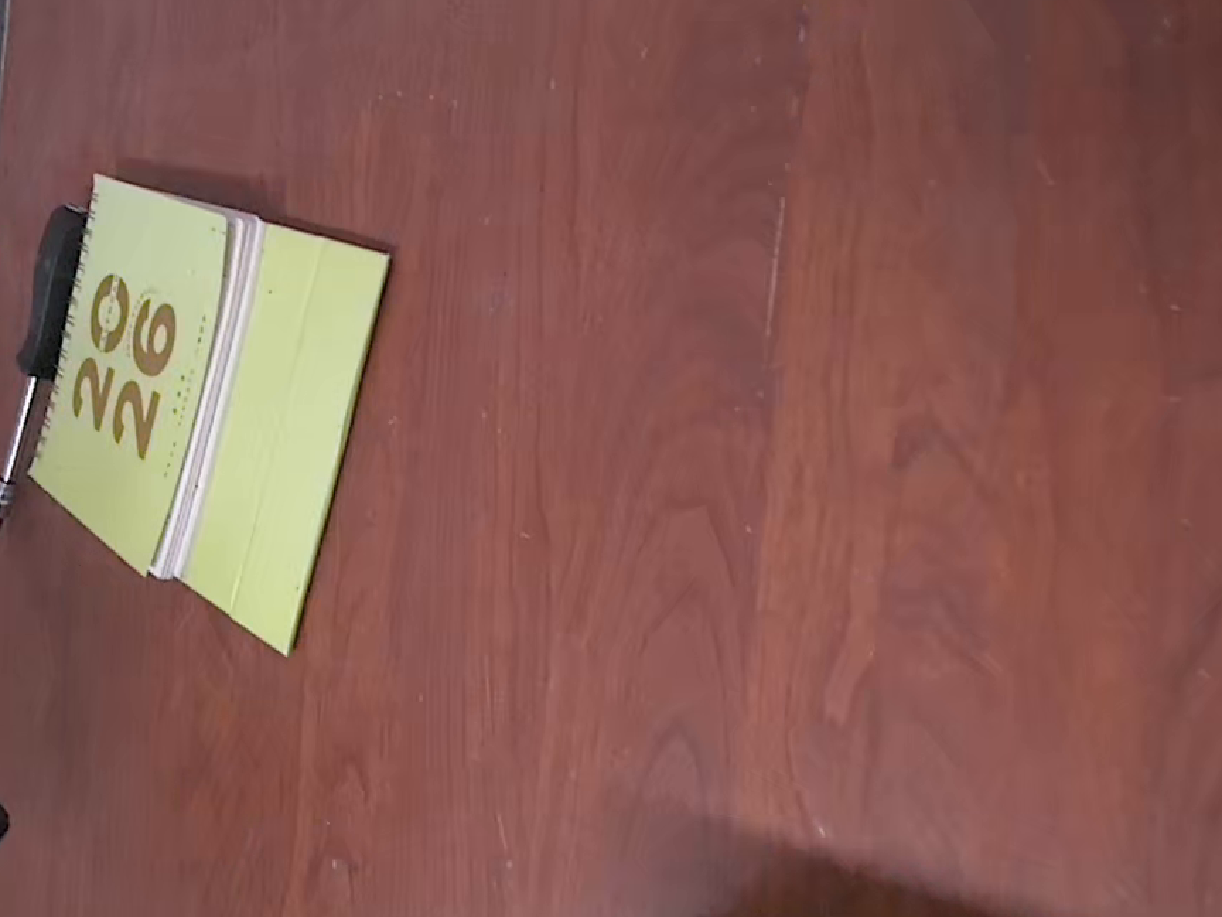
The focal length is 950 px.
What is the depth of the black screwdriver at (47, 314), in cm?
48.9
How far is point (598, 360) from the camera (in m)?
0.298
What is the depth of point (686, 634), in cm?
27.4
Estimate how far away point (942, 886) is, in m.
0.229
